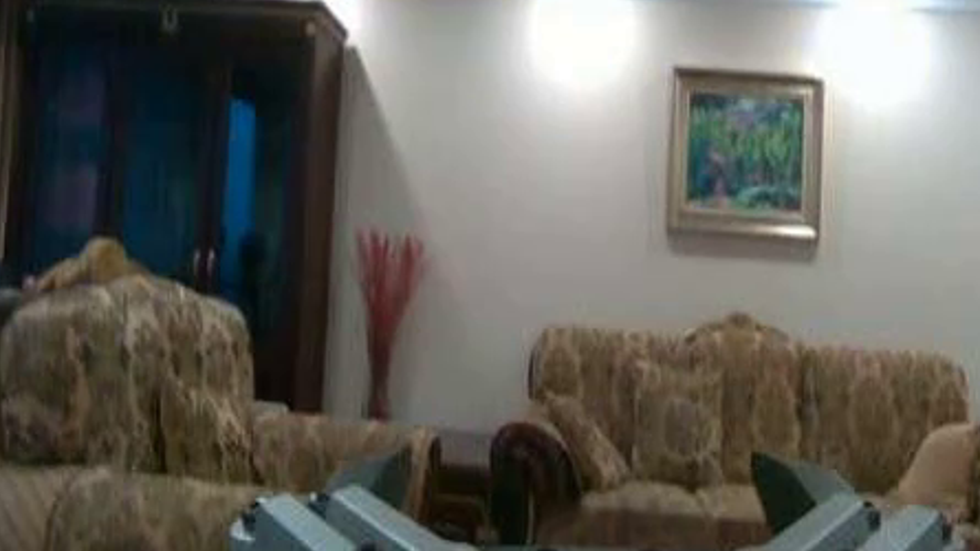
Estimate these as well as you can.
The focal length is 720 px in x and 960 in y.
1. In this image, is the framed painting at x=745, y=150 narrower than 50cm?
no
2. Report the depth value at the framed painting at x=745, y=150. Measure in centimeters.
Around 374.4cm.
